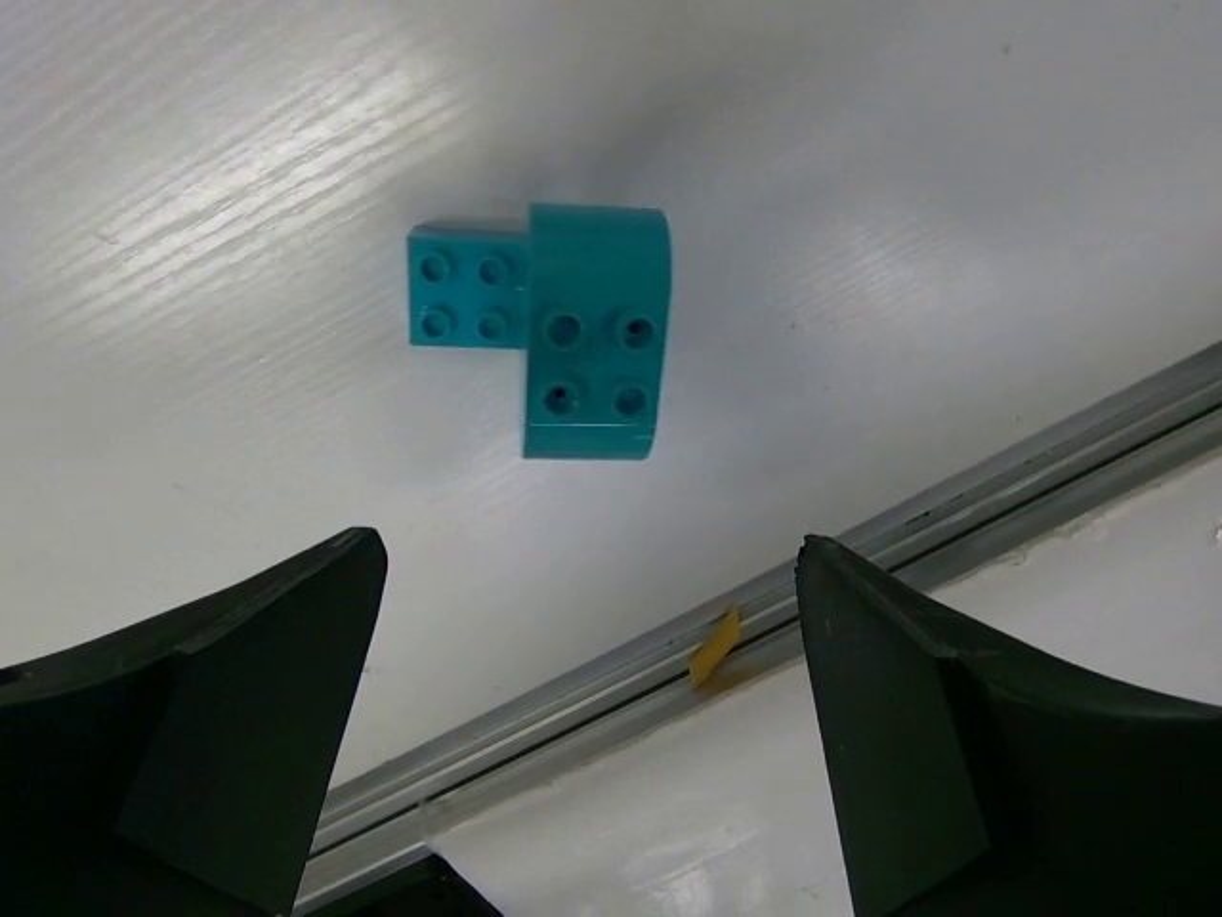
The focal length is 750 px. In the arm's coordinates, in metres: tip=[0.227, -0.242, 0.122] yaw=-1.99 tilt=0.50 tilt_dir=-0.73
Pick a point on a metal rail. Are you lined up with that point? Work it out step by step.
Metal rail: pixel (1152, 428)
Where the gripper would land: (561, 468)
Gap right in the picture ≈ 0.240 m
Gap up in the picture ≈ -0.029 m, ignoring height (the point only appears above the landing spot because of the viewpoint)
Picture right, in the arm's axes = (cos(yaw), sin(yaw)) = (cos(-1.99), sin(-1.99)) = (-0.407, -0.913)
Picture up, in the arm's axes = (-sin(yaw), cos(yaw)) = (0.913, -0.407)
Move = gap right × picture right + gap up × picture up = 0.240 × (-0.407, -0.913) + (-0.029) × (0.913, -0.407) = (-0.124, -0.207) m
Target = tip + move = (0.227, -0.242) + (-0.124, -0.207) = (0.103, -0.449) m
Length of the move = √((-0.124)² + (-0.207)²) = 0.241 m
Lined up (within 0.02 m)? 0.241 ≥ 0.02, so no
